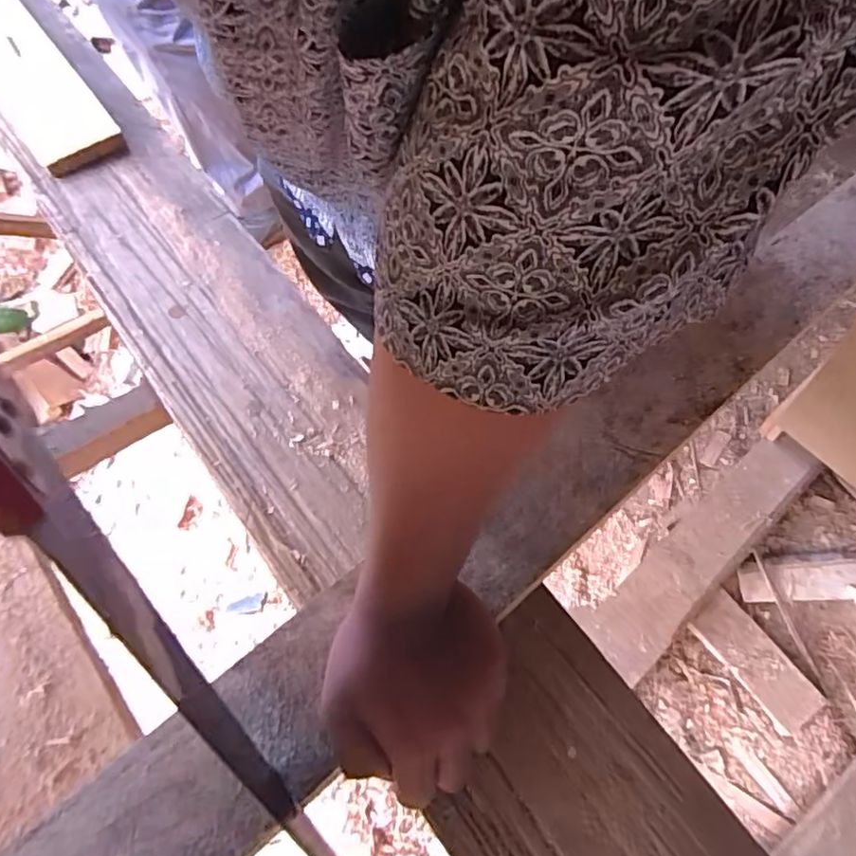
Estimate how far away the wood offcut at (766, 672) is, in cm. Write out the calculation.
Edge pixels: (703, 607), (810, 722)
Real span ~ 27.3 cm
Apparent span = sqrt((810 - 703)**2 + (722 - 607)**2) = 157 px
Focal length ~ 610 px
Distance = focal length * real span / apparent span = 610 * 27.3 / 157 = 106.1 cm
